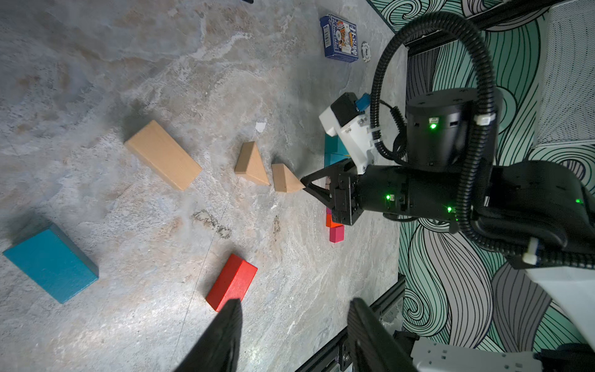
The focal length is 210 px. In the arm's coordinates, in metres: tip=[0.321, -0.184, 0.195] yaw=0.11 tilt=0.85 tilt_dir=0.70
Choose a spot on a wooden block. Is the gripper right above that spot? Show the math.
Wooden block: at (158, 150)
Spot straight below the gripper: (179, 234)
Error right in the picture ≈ -0.022 m
Error up in the picture ≈ 0.081 m
Picture right, in the arm's axes = (cos(yaw), sin(yaw)) = (cos(0.11), sin(0.11)) = (0.994, 0.110)
Picture up, in the arm's axes = (-sin(yaw), cos(yaw)) = (-0.110, 0.994)
Move = error right * picture right + error up * picture up = -0.022 * (0.994, 0.110) + 0.081 * (-0.110, 0.994) = (-0.031, 0.078) m
Target = tip + move = (0.321, -0.184) + (-0.031, 0.078) = (0.290, -0.106) m
Distance to move = sqrt((-0.031)^2 + 0.078^2) = 0.084 m
Lined up (within 0.02 m)? 0.084 >= 0.02, so no
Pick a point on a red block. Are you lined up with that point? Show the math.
Red block: at (230, 287)
Spot straight below the gripper: (179, 234)
Error right in the picture ≈ 0.047 m
Error up in the picture ≈ -0.063 m
Picture right, in the arm's axes = (cos(yaw), sin(yaw)) = (cos(0.11), sin(0.11)) = (0.994, 0.110)
Picture up, in the arm's axes = (-sin(yaw), cos(yaw)) = (-0.110, 0.994)
Move = error right * picture right + error up * picture up = 0.047 * (0.994, 0.110) + (-0.063) * (-0.110, 0.994) = (0.054, -0.057) m
Target = tip + move = (0.321, -0.184) + (0.054, -0.057) = (0.375, -0.241) m
Distance to move = sqrt(0.054^2 + (-0.057)^2) = 0.079 m
Lined up (within 0.02 m)? 0.079 >= 0.02, so no
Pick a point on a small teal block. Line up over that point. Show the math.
Small teal block: at (48, 257)
Spot straight below the gripper: (179, 234)
Error right in the picture ≈ -0.091 m
Error up in the picture ≈ 0.003 m
Picture right, in the arm's axes = (cos(yaw), sin(yaw)) = (cos(0.11), sin(0.11)) = (0.994, 0.110)
Picture up, in the arm's axes = (-sin(yaw), cos(yaw)) = (-0.110, 0.994)
Move = error right * picture right + error up * picture up = -0.091 * (0.994, 0.110) + 0.003 * (-0.110, 0.994) = (-0.091, -0.007) m
Target = tip + move = (0.321, -0.184) + (-0.091, -0.007) = (0.230, -0.191) m
Distance to move = sqrt((-0.091)^2 + (-0.007)^2) = 0.091 m
Lined up to begin with (within 0.02 m)? 0.091 >= 0.02, so no
